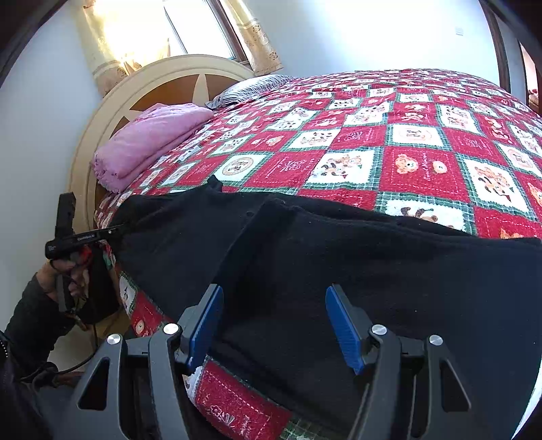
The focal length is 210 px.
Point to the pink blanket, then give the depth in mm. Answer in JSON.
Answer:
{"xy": [149, 141], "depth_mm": 663}

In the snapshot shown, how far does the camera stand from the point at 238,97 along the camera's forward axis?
3.506 ft

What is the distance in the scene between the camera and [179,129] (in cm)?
75.5

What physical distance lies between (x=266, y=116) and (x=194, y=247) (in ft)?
1.587

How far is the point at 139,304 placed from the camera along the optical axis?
24.1 centimetres

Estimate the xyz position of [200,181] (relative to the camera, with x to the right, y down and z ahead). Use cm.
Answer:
(-12.7, -9.0, 34.0)

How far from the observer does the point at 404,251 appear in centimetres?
11.2

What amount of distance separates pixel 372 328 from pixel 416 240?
0.239ft

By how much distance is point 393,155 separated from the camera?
20.6cm

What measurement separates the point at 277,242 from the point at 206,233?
0.094 m

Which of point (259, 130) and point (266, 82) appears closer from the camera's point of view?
point (259, 130)

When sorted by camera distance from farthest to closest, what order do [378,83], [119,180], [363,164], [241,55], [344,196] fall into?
1. [241,55]
2. [119,180]
3. [378,83]
4. [363,164]
5. [344,196]

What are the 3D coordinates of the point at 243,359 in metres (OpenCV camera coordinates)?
(-0.019, 0.084, 0.119)

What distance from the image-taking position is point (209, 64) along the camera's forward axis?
1125 millimetres

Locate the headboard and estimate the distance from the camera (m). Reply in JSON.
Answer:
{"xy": [112, 112], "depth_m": 0.755}

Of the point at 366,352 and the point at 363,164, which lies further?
the point at 363,164

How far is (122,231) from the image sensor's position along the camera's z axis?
12.79 inches

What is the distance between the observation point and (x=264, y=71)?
147.3 cm

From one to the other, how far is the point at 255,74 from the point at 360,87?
140.0cm
